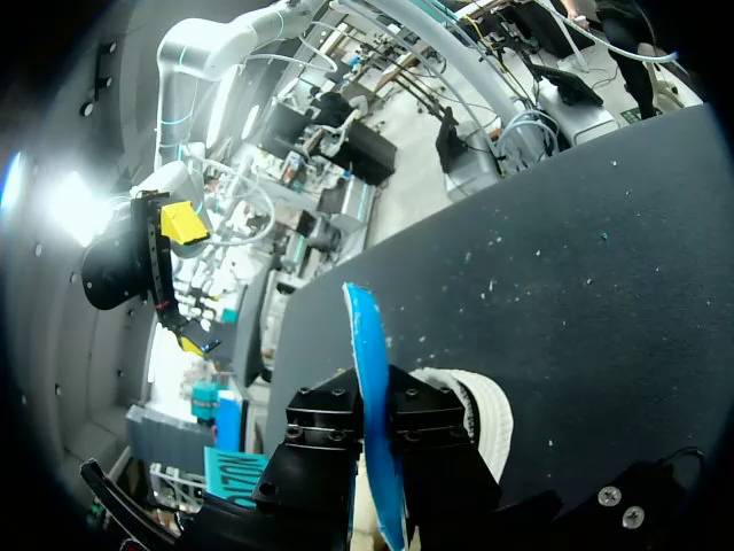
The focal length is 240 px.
point [317, 365] z-depth - 0.359 meters.
greater camera distance (point [196, 409], point [532, 194]) - Point [196, 409].
est. distance point [400, 379] to point [334, 231] - 2.287 meters.
depth to point [400, 379] - 0.093 meters.
depth excess of point [334, 231] over point [507, 393] - 2.153 meters.
